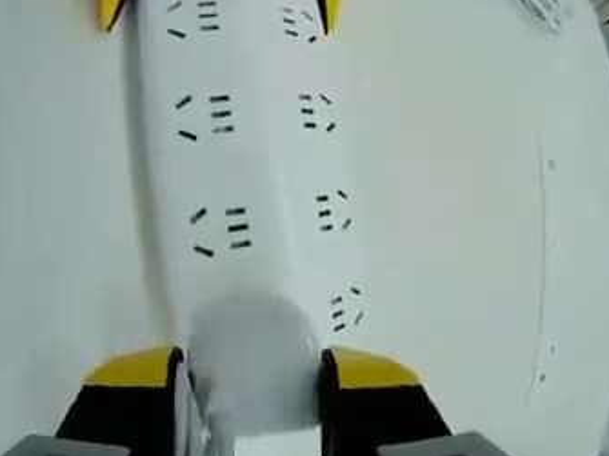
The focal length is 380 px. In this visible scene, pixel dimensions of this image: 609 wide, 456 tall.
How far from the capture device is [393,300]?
9.12 inches

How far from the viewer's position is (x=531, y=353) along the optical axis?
0.339 m

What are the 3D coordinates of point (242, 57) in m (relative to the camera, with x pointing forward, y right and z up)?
(0.149, -0.025, 0.072)

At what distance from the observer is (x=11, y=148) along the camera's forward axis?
0.421ft

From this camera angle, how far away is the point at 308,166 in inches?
6.77

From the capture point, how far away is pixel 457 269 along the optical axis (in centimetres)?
26.5

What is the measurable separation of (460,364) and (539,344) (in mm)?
155

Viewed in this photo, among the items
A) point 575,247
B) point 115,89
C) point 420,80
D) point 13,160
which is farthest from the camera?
point 575,247

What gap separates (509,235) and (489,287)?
0.177ft

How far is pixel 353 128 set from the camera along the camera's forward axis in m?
0.217

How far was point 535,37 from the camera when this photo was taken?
1.260 feet

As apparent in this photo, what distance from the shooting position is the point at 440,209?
255mm

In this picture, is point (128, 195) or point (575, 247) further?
point (575, 247)

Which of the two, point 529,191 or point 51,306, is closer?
point 51,306

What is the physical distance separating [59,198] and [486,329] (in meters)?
0.311

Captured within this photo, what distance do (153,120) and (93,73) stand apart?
0.043 m

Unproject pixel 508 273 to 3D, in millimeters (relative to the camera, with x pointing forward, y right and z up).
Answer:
(305, 180, -44)

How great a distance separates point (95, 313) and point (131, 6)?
5.90 inches

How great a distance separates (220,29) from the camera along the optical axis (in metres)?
0.146

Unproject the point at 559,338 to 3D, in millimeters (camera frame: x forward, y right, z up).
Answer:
(382, 314, -142)

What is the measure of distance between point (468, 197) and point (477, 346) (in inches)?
4.73

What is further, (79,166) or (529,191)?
(529,191)

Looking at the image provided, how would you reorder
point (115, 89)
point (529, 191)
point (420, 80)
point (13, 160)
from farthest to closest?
1. point (529, 191)
2. point (420, 80)
3. point (115, 89)
4. point (13, 160)
